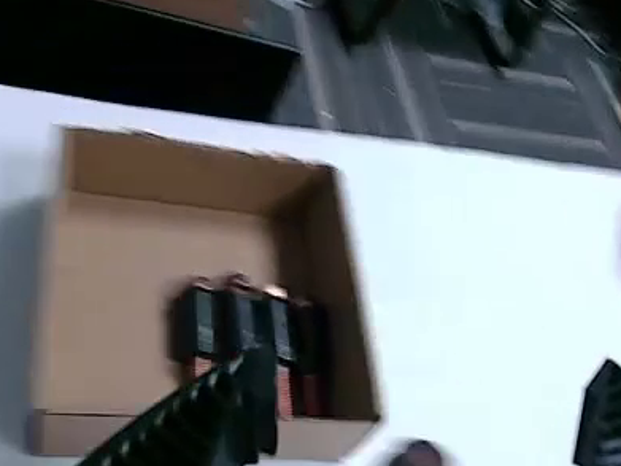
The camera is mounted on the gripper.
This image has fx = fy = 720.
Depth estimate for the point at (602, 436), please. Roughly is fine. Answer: Depth: 10 centimeters.
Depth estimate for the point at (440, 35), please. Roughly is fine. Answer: Depth: 195 centimeters.
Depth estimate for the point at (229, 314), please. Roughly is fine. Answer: Depth: 37 centimeters.
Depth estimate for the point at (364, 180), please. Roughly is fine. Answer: Depth: 49 centimeters.
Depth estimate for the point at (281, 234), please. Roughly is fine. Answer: Depth: 44 centimeters.
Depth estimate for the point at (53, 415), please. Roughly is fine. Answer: Depth: 28 centimeters.
